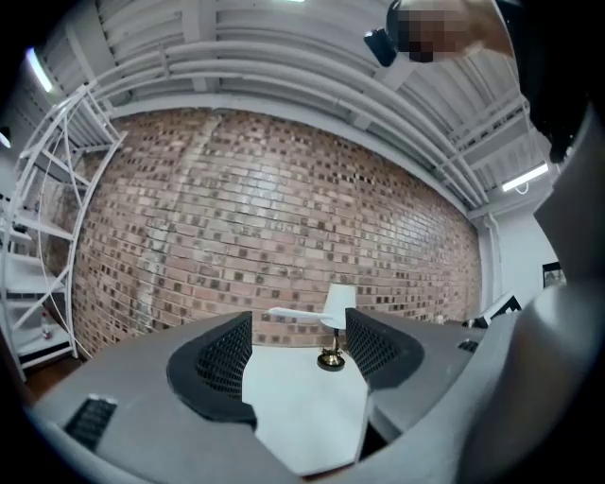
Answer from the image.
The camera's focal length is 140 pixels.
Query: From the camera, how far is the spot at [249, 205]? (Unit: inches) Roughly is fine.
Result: 31 inches or so.
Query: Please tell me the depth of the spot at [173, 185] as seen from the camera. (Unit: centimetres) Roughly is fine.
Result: About 68 centimetres.
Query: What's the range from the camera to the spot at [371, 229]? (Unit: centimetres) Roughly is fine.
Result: Roughly 98 centimetres.
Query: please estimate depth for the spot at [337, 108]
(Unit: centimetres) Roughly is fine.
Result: It's about 126 centimetres away.
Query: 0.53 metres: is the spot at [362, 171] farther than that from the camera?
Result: yep
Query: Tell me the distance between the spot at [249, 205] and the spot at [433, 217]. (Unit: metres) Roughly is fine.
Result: Looks like 1.93 metres.
